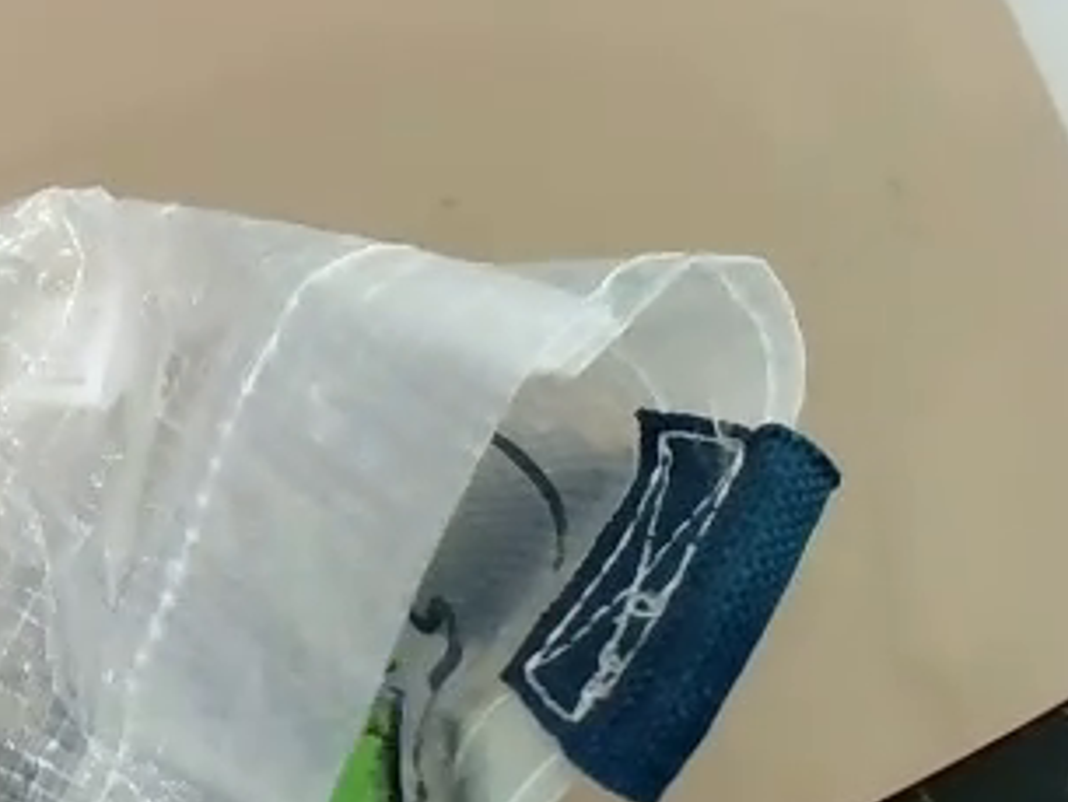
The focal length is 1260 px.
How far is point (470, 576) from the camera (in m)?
0.14
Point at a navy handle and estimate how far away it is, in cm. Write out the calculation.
Position in the image: (670, 607)
Edges: (575, 766), (751, 428)
Apparent size = sqrt((751 - 575)**2 + (766 - 428)**2) = 381 px
Physical size ~ 4.0 cm
Depth = focal length * physical size / apparent size = 1260 * 4.0 / 381 = 13.2 cm
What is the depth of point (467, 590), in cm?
14.5
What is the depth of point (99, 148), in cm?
32.1
